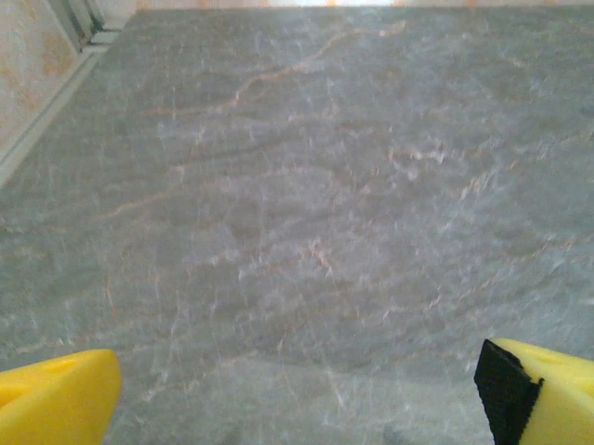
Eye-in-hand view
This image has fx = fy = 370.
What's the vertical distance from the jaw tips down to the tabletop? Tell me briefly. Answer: The fingertips are 8.0 cm off the tabletop.
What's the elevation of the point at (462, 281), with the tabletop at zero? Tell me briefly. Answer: Relative to the tabletop, the height of the point at (462, 281) is 0.0 cm.
